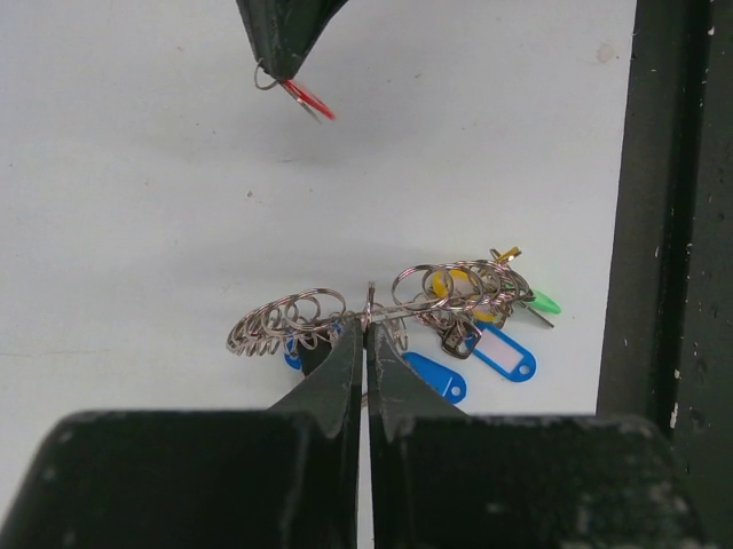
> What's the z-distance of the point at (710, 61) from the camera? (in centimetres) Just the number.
27.2
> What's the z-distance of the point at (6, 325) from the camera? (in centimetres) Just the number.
36.1
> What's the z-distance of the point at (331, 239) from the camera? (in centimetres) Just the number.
31.3
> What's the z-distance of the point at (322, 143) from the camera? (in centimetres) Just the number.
31.8
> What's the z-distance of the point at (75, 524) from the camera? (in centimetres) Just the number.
3.0
